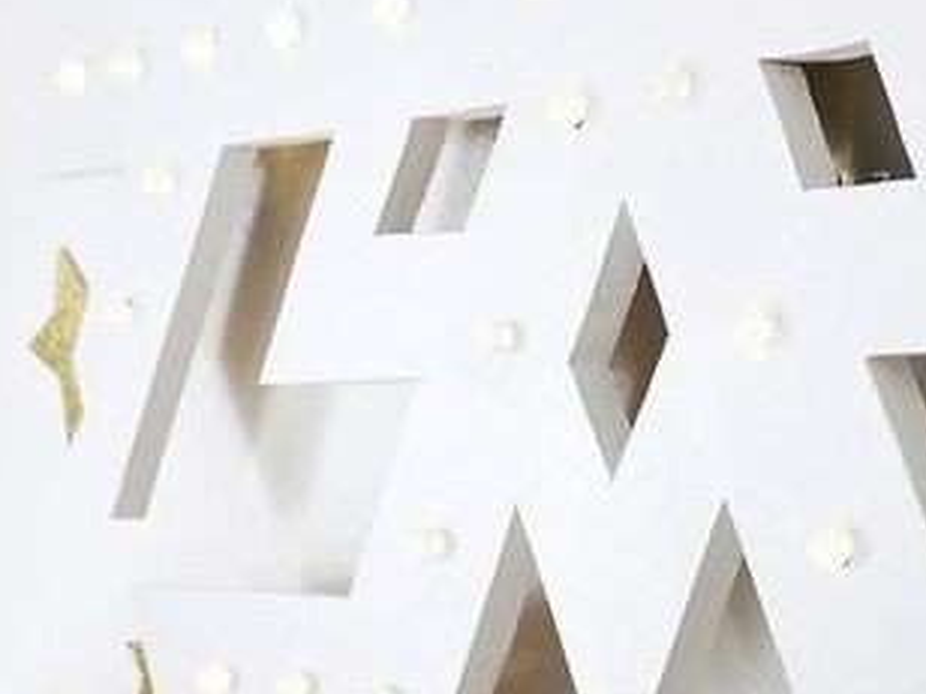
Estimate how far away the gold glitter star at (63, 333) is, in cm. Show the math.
Endpoints: (71, 252), (63, 436)
True span ≈ 11.0 cm
Span in pixels = √((71 - 63)² + (436 - 252)²) = 184 px
Focal length ≈ 2970 px
Distance from the camera = focal length × true span / span in pixels = 2970 × 11.0 / 184 = 177.6 cm
